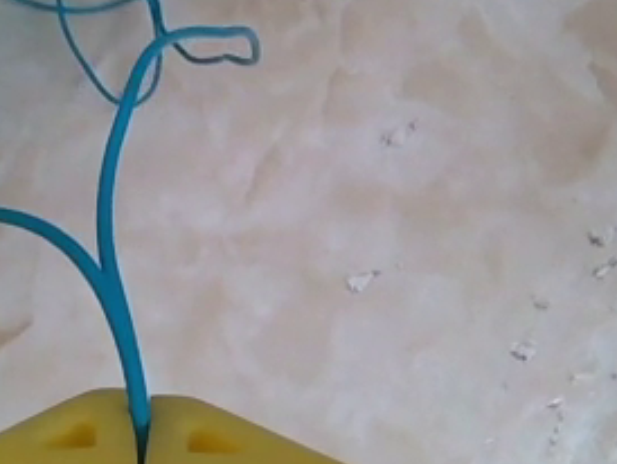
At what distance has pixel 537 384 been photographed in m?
0.298

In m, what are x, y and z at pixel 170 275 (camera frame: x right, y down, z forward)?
(-0.045, 0.014, 0.285)

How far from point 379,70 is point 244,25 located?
0.049 m

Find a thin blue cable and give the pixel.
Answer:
(106, 203)

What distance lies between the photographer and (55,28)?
0.969ft

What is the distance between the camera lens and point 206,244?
0.949 feet

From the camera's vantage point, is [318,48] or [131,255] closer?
[131,255]

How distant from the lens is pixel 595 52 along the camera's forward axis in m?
0.326

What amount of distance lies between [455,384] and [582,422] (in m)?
0.039

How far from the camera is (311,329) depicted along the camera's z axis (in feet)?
0.950

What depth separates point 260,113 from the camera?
0.989 ft

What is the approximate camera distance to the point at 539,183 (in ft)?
1.025

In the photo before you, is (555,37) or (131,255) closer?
(131,255)

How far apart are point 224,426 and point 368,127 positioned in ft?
0.751

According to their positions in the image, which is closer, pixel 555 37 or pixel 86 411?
pixel 86 411

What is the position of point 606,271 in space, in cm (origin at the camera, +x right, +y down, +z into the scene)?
(9.3, 1.1, 31.0)

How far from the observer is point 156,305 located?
283mm

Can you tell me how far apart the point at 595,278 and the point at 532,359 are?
3.4 cm
